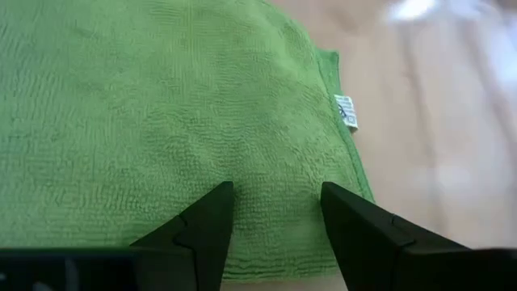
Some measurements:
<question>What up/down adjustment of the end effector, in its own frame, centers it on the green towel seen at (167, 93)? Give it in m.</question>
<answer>Up 0.038 m</answer>
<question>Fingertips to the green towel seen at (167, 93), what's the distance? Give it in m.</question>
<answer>0.065 m</answer>
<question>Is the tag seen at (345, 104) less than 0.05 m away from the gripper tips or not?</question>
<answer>No</answer>
